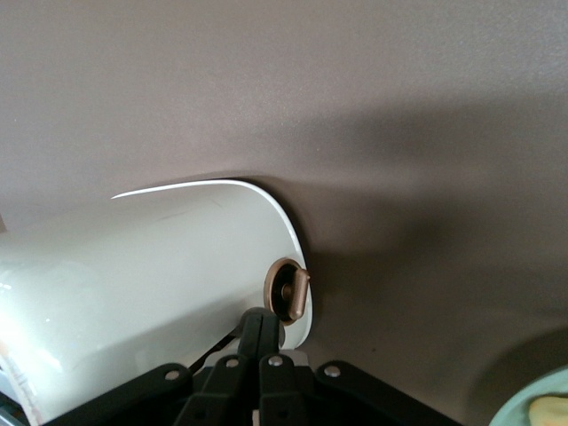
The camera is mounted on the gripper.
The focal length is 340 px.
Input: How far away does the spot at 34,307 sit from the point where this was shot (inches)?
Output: approximately 4.9 in
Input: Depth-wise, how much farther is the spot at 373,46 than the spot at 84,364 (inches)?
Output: approximately 2.3 in
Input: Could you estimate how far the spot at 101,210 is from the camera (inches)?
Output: approximately 7.7 in
